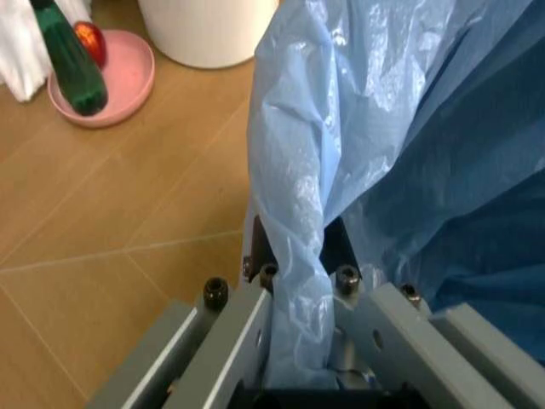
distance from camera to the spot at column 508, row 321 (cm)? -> 18.9 cm
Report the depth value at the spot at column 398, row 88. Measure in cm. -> 11.3 cm
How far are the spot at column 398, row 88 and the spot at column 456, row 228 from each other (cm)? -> 14.7 cm
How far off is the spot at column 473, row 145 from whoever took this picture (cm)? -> 17.7 cm
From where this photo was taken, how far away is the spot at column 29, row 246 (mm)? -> 464 mm
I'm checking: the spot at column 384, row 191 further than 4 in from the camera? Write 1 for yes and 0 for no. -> 1
